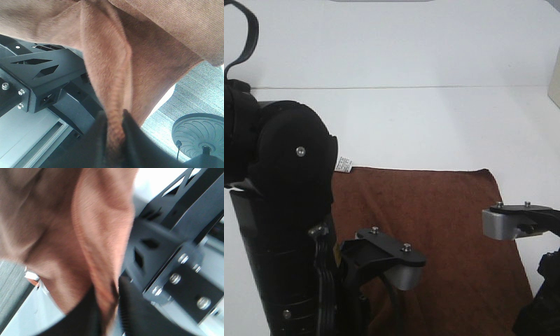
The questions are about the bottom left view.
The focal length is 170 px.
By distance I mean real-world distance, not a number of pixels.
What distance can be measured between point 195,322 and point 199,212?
161 millimetres

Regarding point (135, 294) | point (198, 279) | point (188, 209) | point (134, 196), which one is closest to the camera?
point (135, 294)

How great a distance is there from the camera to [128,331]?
79 mm

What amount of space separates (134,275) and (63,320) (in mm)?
188

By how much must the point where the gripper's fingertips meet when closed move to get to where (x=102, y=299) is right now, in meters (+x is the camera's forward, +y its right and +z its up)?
(-0.027, -0.005, 0.002)

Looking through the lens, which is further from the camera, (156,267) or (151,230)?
(151,230)

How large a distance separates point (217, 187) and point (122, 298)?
23.4cm

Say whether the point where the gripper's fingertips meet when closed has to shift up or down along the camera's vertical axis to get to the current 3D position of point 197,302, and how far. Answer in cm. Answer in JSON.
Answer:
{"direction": "down", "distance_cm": 3.1}

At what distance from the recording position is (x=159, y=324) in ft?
0.215

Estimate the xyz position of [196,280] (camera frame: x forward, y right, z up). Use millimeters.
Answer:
(200, 98, -41)

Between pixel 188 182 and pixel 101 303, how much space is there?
260 millimetres

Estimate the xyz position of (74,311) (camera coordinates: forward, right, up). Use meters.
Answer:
(0.076, -0.016, -0.029)

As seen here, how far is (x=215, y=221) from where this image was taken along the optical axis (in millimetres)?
289

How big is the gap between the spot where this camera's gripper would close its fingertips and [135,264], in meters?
0.145

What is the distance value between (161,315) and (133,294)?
0.070ft

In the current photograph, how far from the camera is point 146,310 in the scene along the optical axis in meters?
0.077

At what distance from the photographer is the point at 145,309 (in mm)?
78

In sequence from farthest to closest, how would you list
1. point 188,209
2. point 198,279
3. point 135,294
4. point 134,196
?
point 134,196
point 188,209
point 198,279
point 135,294

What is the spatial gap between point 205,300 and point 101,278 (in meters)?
0.139

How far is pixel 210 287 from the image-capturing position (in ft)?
0.613

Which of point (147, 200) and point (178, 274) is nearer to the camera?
point (178, 274)

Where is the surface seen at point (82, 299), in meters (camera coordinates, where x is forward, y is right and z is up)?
(0.087, -0.014, -0.028)

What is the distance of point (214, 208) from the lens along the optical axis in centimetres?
27.4

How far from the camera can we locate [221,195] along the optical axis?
25.9 centimetres

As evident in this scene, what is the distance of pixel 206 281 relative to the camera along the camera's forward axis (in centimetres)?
19.4

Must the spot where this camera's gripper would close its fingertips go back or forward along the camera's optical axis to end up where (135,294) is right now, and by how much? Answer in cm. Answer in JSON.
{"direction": "back", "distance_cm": 2.8}
